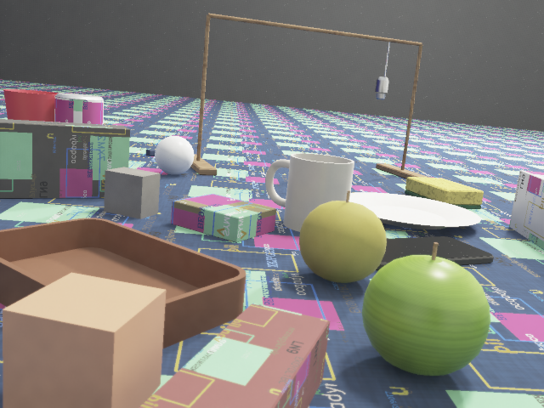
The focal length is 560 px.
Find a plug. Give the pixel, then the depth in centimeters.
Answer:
[382, 87], 107.8 centimeters

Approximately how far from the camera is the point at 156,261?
1.480 feet

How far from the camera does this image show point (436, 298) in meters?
0.302

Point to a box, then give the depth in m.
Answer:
(223, 217), 0.566 m

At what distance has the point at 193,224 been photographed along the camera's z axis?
0.589 m

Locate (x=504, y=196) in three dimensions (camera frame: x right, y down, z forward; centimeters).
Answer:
(41.8, -1.3, 100.8)

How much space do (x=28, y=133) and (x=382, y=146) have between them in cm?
125.1

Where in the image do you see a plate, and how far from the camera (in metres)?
(414, 211), 0.783 metres

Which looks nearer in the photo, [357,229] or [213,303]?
[213,303]

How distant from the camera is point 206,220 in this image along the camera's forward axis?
0.578 meters

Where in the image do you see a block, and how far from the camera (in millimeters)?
(83, 345), 237 millimeters

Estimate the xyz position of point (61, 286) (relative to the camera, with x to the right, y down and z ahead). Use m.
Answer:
(-0.103, 0.040, 0.273)

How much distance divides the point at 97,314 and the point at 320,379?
12.8 cm

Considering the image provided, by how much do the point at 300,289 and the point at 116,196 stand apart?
271 millimetres

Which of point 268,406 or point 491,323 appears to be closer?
point 268,406

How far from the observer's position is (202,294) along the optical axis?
351mm

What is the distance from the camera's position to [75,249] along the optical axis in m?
0.484

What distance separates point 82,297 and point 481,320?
0.210 metres

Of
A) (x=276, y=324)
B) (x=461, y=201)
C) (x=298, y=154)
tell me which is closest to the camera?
(x=276, y=324)

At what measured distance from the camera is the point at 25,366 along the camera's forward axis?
0.806 ft

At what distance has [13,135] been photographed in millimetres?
632
